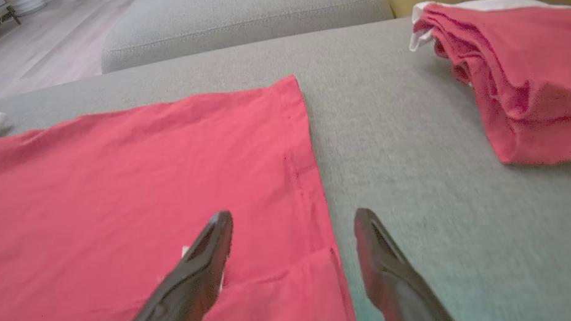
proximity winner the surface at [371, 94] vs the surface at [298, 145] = the surface at [298, 145]
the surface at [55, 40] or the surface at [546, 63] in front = the surface at [546, 63]
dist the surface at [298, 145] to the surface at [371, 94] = 8.2 cm
